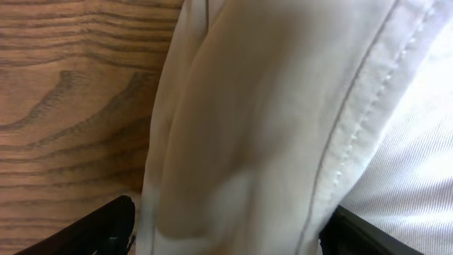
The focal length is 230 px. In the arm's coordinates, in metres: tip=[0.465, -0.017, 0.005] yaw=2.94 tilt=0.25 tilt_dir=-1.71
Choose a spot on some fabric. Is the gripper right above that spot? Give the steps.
Fabric: pixel (288, 73)
Where the gripper would land: (225, 206)
Offset right in the image ~ 0.024 m
Offset up in the image ~ 0.055 m
Image right, in the arm's axes = (cos(yaw), sin(yaw)) = (cos(2.94), sin(2.94)) = (-0.980, 0.200)
Image up, in the arm's axes = (-sin(yaw), cos(yaw)) = (-0.200, -0.980)
Move = offset right * image right + offset up * image up = 0.024 * (-0.980, 0.200) + 0.055 * (-0.200, -0.980) = (-0.035, -0.049) m
Goal = tip + move = (0.465, -0.017) + (-0.035, -0.049) = (0.430, -0.066) m
Distance to move = sqrt((-0.035)**2 + (-0.049)**2) = 0.060 m
Lined up (within 0.02 m)? 0.060 >= 0.02, so no
